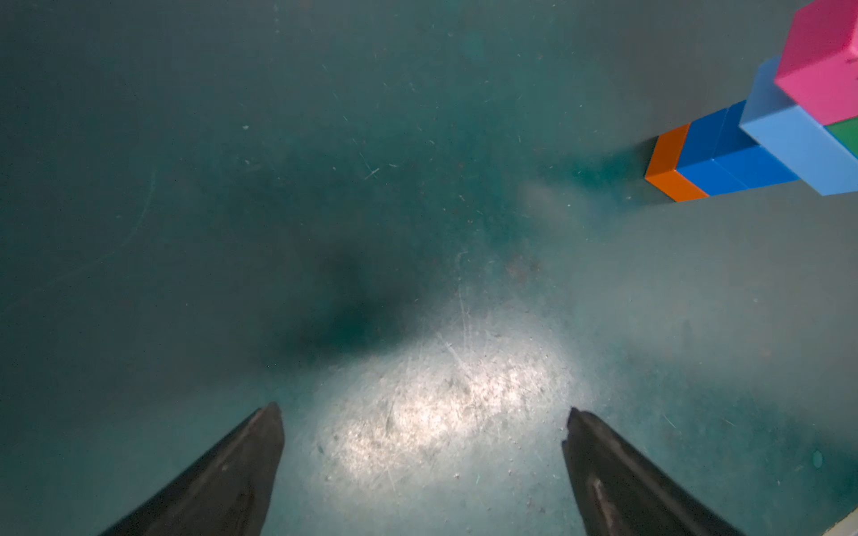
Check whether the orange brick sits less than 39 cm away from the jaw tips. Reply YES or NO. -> YES.
